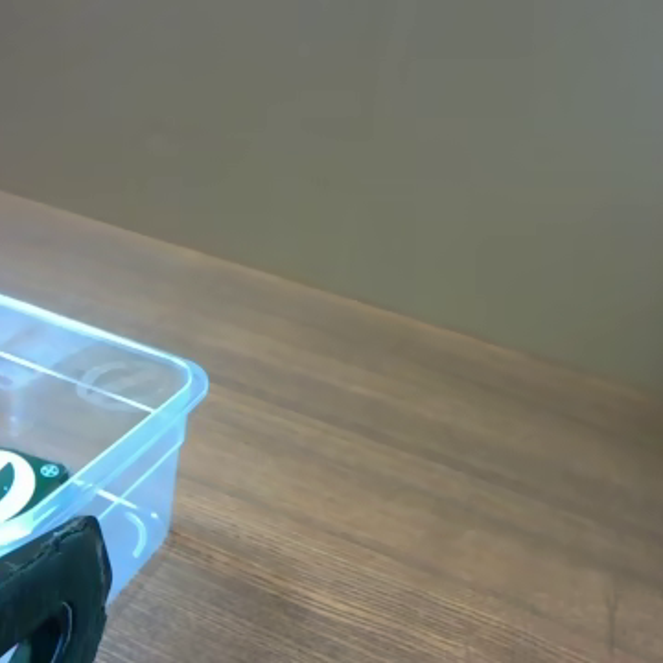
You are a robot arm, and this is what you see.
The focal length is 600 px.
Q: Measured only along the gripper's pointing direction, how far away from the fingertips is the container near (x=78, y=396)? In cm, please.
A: 20.9 centimetres
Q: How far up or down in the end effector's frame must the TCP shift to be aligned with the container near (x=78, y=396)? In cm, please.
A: Down: 9.8 centimetres
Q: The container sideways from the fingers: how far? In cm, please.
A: Left: 18.4 centimetres
